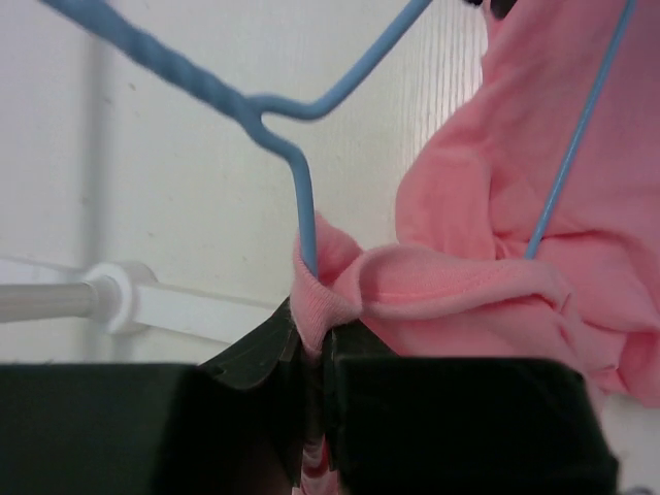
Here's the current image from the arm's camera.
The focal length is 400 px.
<question>Guess how far point (x=489, y=249) is from the lens. (Unit: centimetres)</question>
<answer>20.8 cm.</answer>
<question>Find out if point (x=550, y=161) is farther than 8 cm from the camera
(yes/no)</question>
<answer>Yes.</answer>
<question>Depth estimate for point (x=376, y=182), please. (Unit: centimetres)</question>
<answer>26.5 cm.</answer>
<question>Looking at this photo, is point (x=198, y=53) or point (x=46, y=227) farther from where the picture was taken?</question>
<answer>Point (x=46, y=227).</answer>
<question>Is point (x=372, y=210) nearer than 10 cm to the camera or not? (yes/no)</question>
<answer>No.</answer>
<question>Is point (x=78, y=207) more distant from the camera than 60 cm? (yes/no)</question>
<answer>No.</answer>
<question>Can you measure point (x=198, y=53) to point (x=550, y=161), in centimetres?</question>
<answer>26.8 cm.</answer>
<question>How far off is point (x=489, y=249) from point (x=372, y=210), in centimetres?</question>
<answer>8.3 cm.</answer>
